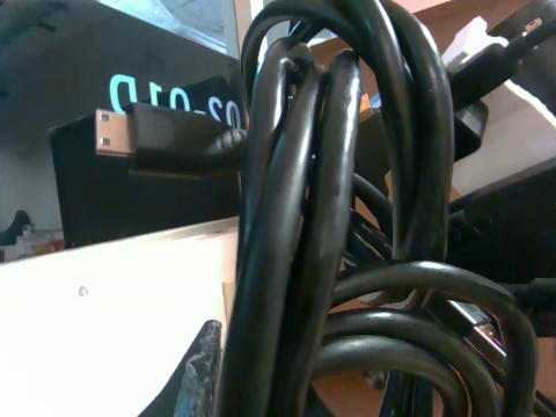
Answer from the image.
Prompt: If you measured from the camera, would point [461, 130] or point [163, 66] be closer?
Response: point [461, 130]

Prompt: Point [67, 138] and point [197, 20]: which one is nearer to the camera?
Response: point [67, 138]

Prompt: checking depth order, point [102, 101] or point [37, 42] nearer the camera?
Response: point [37, 42]

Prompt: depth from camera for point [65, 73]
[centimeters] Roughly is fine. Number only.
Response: 59

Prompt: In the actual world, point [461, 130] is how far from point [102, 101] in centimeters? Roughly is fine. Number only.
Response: 65

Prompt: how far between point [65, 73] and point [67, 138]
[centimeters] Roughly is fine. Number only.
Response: 11

